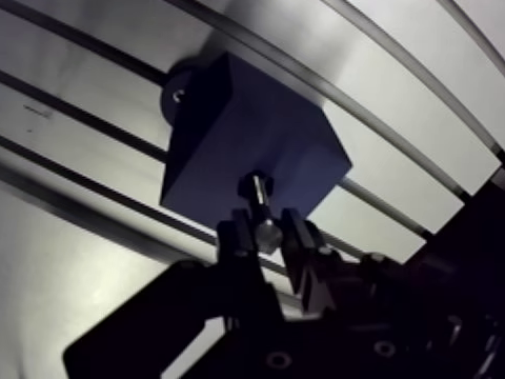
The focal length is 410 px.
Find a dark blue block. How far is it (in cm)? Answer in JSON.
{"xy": [250, 127], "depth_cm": 18.8}
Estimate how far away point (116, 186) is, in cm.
29.6
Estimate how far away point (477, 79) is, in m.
0.231
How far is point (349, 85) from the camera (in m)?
0.243
